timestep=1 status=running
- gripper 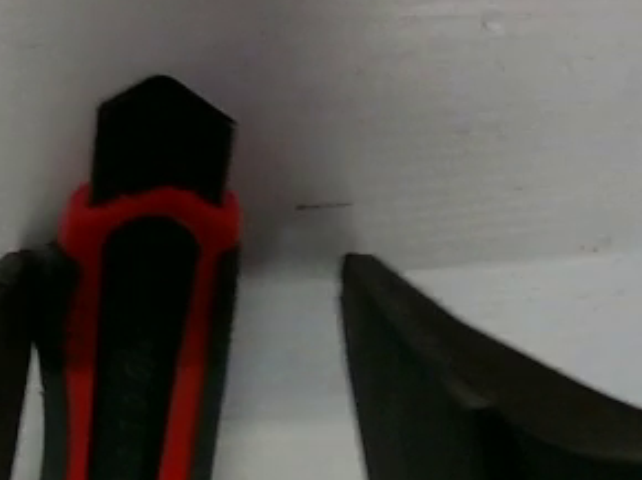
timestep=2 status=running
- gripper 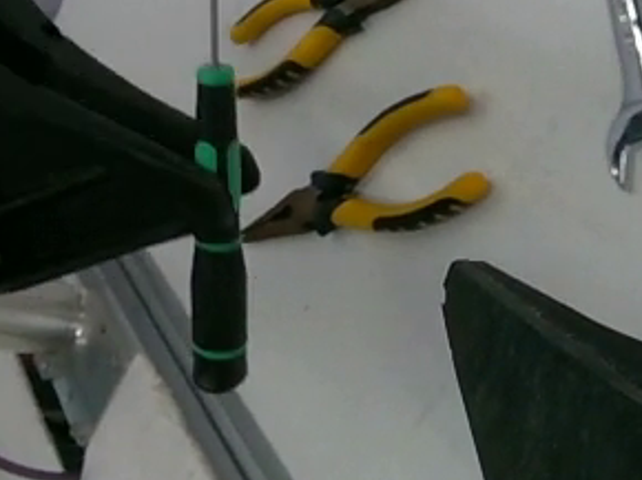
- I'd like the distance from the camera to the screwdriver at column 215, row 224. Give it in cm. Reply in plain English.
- Depth: 22.8 centimeters.
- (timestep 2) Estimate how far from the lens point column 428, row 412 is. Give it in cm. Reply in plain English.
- Somewhere near 38.2 centimeters.
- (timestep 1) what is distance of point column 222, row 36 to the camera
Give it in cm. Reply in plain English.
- Point column 222, row 36 sits about 12.7 centimeters away.
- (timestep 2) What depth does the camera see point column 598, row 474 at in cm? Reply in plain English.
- Its depth is about 10.2 centimeters.
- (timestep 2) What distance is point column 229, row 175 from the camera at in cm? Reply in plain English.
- The depth is 23.1 centimeters.
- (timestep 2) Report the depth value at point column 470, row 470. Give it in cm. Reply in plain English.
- 36.3 centimeters from the camera.
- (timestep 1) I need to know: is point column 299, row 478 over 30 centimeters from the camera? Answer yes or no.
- No
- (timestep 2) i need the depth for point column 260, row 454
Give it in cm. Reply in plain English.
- It's about 45.5 centimeters away.
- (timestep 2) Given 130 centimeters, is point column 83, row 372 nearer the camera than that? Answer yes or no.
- Yes
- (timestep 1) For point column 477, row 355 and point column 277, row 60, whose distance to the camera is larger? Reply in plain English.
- Point column 277, row 60 is further away.
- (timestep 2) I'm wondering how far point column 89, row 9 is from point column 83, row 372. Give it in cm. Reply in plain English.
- Somewhere around 29.9 centimeters.
